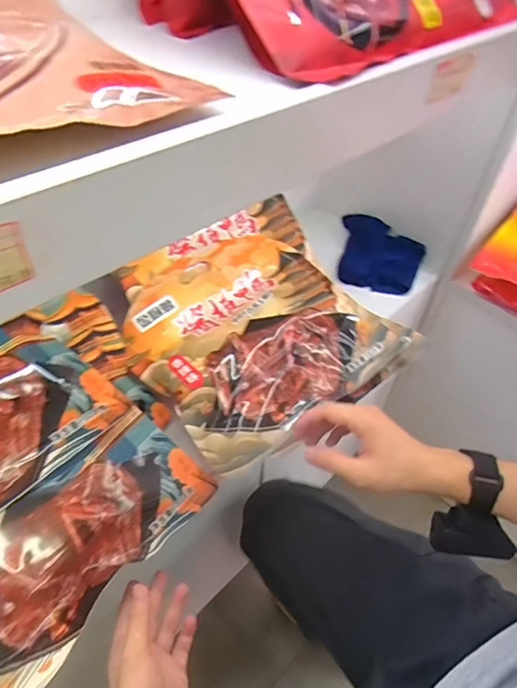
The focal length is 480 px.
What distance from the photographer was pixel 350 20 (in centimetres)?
42.1

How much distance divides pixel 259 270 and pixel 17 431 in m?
0.396

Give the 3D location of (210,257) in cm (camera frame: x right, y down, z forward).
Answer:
(-6.9, -12.6, 69.3)

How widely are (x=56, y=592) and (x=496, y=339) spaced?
30.80 inches

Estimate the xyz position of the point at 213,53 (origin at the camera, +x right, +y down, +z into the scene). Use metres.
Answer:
(-0.042, -0.273, 0.448)

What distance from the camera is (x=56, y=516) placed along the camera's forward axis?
1.549 feet

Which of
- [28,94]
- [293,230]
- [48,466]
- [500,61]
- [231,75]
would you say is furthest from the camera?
[293,230]

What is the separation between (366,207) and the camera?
96.0 centimetres

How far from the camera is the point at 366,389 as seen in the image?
2.131 feet

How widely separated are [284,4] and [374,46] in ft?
0.319

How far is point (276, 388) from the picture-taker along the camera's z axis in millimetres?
611

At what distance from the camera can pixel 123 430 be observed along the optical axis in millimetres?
545

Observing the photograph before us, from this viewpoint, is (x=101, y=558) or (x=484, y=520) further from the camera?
(x=101, y=558)

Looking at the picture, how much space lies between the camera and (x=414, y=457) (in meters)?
0.459

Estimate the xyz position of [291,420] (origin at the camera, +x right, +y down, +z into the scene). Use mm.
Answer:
(39, 93, 576)

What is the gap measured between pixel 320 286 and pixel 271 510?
32.2cm

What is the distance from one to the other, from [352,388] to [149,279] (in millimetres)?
315

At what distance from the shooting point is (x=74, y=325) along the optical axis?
1.930 feet

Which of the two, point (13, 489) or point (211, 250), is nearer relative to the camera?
point (13, 489)

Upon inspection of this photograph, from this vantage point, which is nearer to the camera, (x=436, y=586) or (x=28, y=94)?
(x=28, y=94)

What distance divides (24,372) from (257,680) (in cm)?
81.8

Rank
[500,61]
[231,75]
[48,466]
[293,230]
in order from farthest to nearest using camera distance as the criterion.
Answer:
1. [293,230]
2. [500,61]
3. [48,466]
4. [231,75]

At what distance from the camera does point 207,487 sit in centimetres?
55.7
